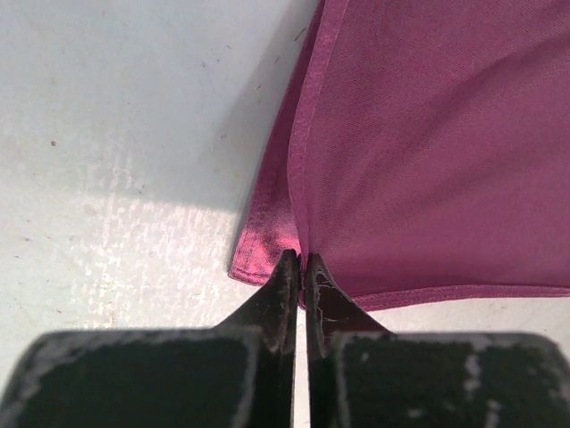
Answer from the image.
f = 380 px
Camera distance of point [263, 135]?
Approximately 134 millimetres.
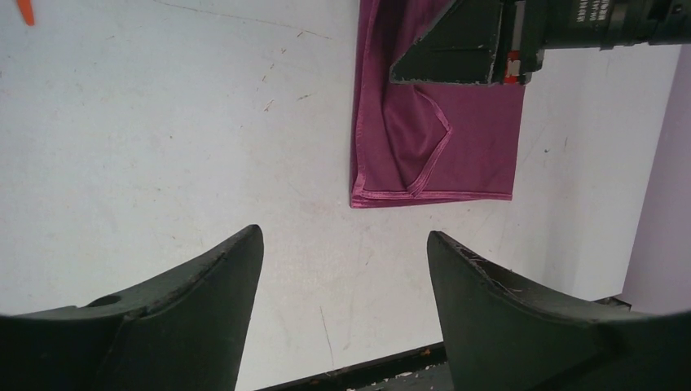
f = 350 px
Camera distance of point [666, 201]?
Approximately 674 millimetres.
